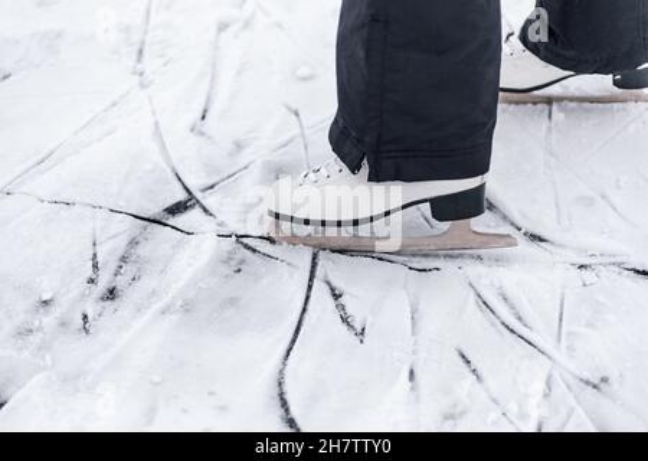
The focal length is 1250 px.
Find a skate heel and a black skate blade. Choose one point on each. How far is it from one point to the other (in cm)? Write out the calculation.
Skate heel: at (460, 205), depth ≈ 143.2 cm
Black skate blade: at (405, 244), depth ≈ 148.0 cm
Gap in the image plane ≈ 7.5 cm
Depth gap = 148.0 − 143.2 = 4.8 cm
Total distance = √(gap in the image plane² + depth gap²) = √(7.5² + 4.8²) = 8.9 cm
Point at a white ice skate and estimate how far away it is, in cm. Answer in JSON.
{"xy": [375, 205], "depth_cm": 144.0}
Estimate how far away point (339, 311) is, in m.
1.41
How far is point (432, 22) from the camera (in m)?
1.29
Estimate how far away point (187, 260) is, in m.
1.47
